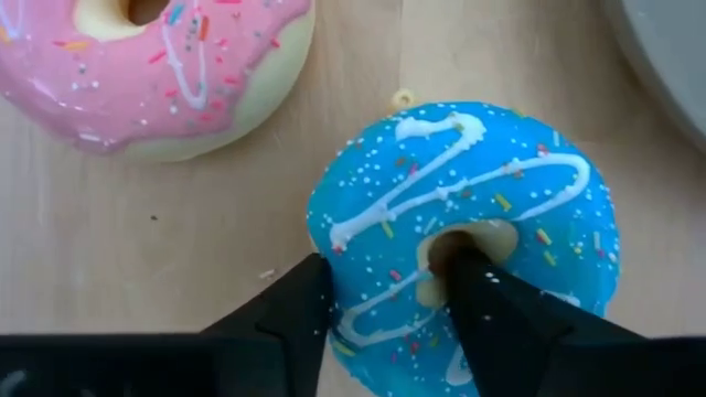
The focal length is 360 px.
Camera-wise, the surface at <288, 379> or the large blue donut at <463, 232>, which is closer? Answer: the surface at <288, 379>
dist the large blue donut at <463, 232> to the surface at <626, 246>? Answer: about 5.6 cm
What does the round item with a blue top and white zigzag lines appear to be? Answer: It appears to be a donut, possibly an imitation one.
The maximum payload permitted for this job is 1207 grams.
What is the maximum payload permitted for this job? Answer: The maximum permitted payload is 1207 grams.
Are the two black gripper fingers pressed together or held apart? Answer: The two black gripper fingers are held apart.
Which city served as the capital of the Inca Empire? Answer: Cusco
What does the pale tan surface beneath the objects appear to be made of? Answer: The surface appears to be made of wood or a wood-like material.
Measure the straight-line distance from the surface at <223, 255> to the surface at <509, 282>. Answer: about 7.5 cm
Tell me how far into the scene the surface at <364, 143> sits, measured from the camera. Answer: about 8.1 cm
